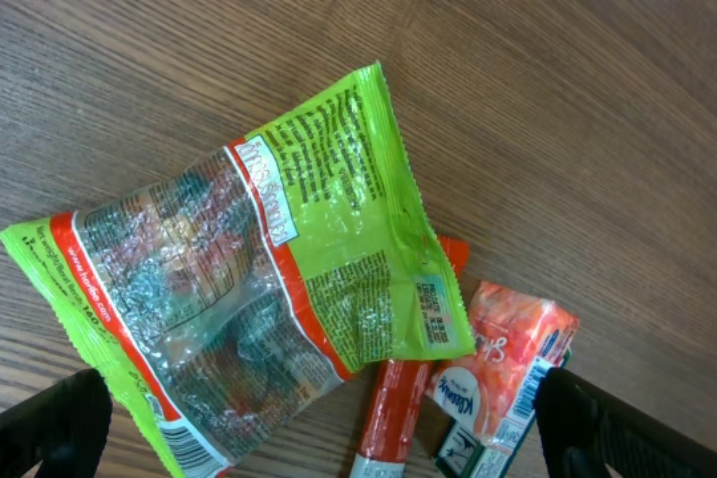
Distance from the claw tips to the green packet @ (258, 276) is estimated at 9.6 centimeters.
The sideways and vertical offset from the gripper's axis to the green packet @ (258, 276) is 2.8 centimeters left and 2.3 centimeters down.
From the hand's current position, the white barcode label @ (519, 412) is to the right.
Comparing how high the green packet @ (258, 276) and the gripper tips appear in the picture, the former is higher.
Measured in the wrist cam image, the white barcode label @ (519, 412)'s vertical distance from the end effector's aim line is 8.7 centimeters down.
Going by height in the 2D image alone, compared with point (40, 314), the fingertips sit lower.
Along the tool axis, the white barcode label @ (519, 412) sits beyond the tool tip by 7.3 centimeters.
